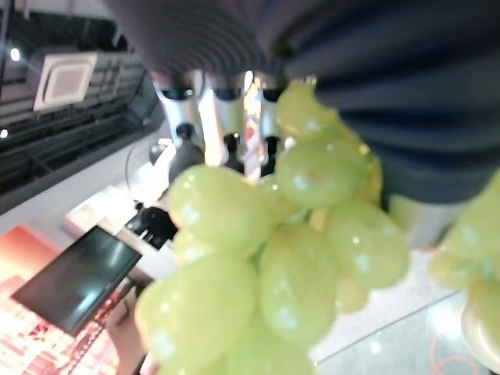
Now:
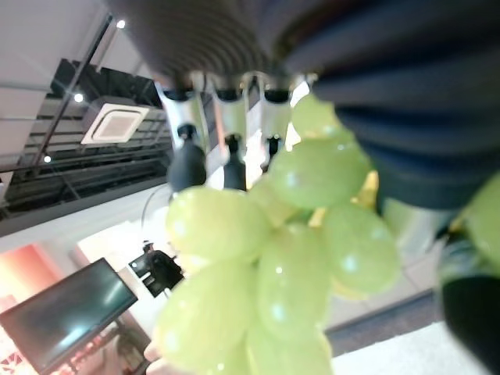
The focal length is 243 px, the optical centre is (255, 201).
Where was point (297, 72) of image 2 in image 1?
on the gripper
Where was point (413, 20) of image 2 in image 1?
on the gripper
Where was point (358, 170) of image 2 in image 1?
moved
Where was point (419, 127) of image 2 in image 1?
on the gripper
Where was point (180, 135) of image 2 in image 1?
on the gripper
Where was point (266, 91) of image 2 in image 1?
on the gripper
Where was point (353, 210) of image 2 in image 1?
moved
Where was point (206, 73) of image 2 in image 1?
on the gripper
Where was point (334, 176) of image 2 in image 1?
moved
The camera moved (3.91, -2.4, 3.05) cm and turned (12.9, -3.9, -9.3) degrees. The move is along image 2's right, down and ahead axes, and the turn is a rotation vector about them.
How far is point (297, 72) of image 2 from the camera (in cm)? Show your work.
Match in image 1: it moves with the camera, so can't triangulate
Depth by eye ≈ 6.4 cm
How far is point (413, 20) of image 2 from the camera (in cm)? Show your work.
Match in image 1: it moves with the camera, so can't triangulate
Depth by eye ≈ 4.2 cm
